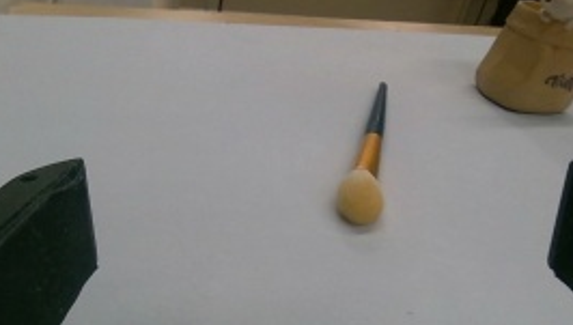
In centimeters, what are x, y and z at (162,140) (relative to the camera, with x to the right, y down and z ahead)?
(-7.1, -1.2, 26.7)

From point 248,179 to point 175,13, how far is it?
0.326 metres

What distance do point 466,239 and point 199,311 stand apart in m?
0.142

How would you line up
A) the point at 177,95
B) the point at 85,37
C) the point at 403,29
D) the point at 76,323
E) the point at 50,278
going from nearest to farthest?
1. the point at 50,278
2. the point at 76,323
3. the point at 177,95
4. the point at 85,37
5. the point at 403,29

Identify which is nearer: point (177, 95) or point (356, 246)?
point (356, 246)

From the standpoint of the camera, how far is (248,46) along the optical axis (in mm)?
413

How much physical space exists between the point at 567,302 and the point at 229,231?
0.158 m

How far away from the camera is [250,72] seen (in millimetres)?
368

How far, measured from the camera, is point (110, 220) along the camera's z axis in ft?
0.676

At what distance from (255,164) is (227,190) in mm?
30

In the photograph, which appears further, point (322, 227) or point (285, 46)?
point (285, 46)

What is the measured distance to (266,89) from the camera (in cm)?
34.8

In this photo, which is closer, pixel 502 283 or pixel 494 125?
pixel 502 283

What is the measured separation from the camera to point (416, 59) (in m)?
0.468

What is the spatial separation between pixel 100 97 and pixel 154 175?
0.293ft

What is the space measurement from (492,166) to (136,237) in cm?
23.1

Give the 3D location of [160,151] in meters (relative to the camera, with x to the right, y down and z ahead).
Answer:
(-0.070, -0.006, 0.257)

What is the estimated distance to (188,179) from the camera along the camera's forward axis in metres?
0.241

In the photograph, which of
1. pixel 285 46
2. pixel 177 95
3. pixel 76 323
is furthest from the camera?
pixel 285 46

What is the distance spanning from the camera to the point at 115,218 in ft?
0.681

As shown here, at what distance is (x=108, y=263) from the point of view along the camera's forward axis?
0.608 feet

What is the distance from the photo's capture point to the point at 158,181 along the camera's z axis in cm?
23.5

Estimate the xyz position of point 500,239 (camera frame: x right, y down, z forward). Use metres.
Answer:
(0.112, 0.041, 0.246)
